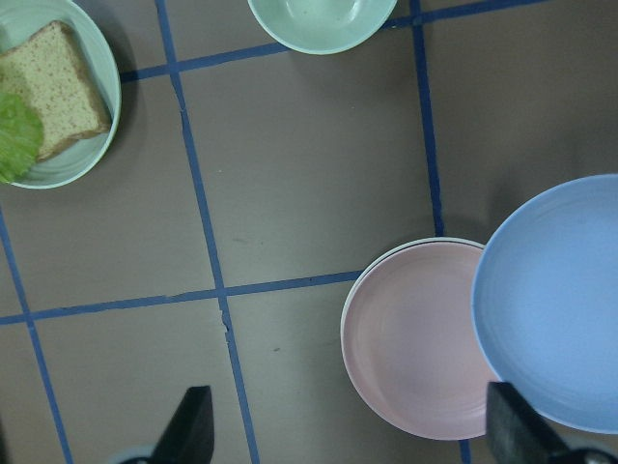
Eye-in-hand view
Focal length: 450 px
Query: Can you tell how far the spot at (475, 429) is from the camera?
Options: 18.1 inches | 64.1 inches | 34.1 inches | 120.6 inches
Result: 18.1 inches
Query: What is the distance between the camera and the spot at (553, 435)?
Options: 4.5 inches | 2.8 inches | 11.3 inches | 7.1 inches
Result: 4.5 inches
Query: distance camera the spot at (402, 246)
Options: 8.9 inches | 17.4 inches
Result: 17.4 inches
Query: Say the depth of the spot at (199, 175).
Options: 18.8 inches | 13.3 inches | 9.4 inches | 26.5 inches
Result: 18.8 inches
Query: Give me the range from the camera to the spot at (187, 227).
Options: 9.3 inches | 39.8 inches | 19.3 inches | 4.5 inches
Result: 19.3 inches
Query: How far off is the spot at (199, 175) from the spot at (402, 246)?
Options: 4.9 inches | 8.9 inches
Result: 8.9 inches
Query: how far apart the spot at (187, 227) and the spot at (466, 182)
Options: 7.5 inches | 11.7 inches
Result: 11.7 inches
